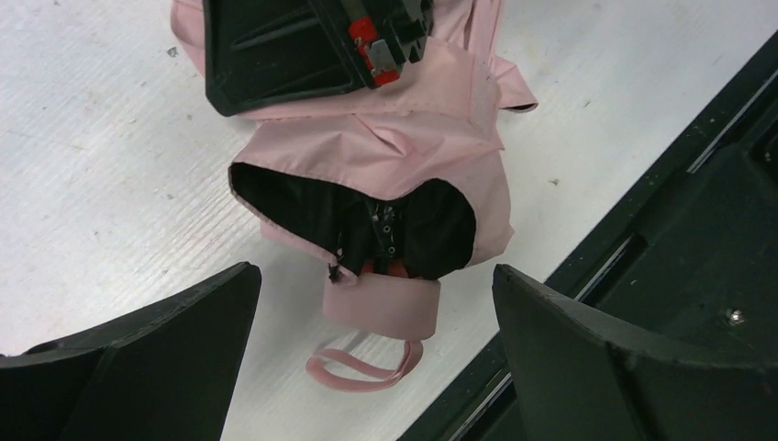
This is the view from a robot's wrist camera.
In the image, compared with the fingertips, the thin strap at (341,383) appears lower.
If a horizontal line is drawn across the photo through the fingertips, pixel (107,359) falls below it.
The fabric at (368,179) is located 3.5 centimeters from the end effector's fingertips.
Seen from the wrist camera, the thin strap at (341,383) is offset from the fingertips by 1.8 centimeters left.
